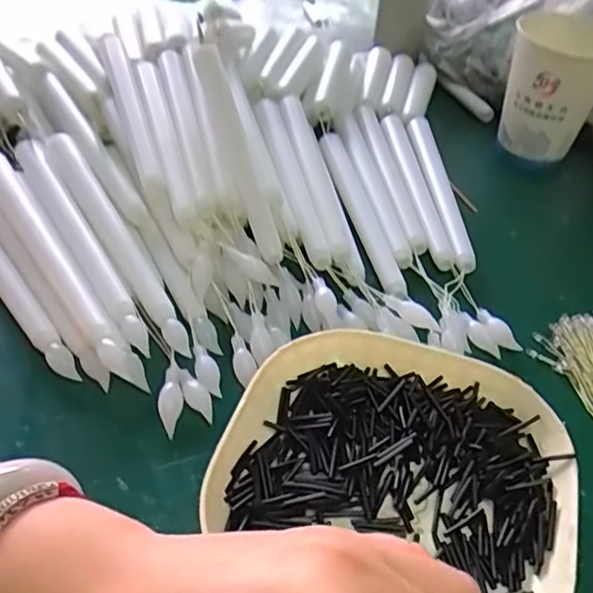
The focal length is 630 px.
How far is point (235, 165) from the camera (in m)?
0.346
